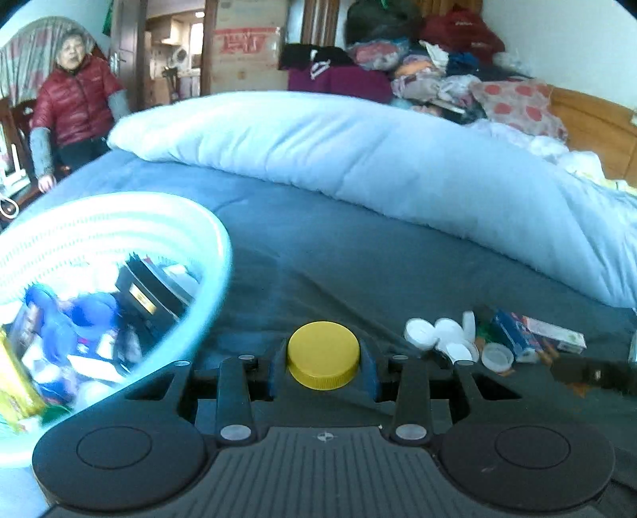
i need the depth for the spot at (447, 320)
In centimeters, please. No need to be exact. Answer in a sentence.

Along the camera's viewing axis, the spot at (447, 320) is 35 cm out.

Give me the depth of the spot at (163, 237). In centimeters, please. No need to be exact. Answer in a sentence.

The spot at (163, 237) appears at a camera distance of 32 cm.

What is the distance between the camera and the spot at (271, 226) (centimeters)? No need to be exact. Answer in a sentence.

The spot at (271, 226) has a depth from the camera of 50 cm.

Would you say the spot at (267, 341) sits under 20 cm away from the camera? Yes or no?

no

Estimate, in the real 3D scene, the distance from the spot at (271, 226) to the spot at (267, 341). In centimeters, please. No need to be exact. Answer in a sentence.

The spot at (271, 226) and the spot at (267, 341) are 26 cm apart.

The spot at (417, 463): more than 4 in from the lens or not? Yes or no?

no

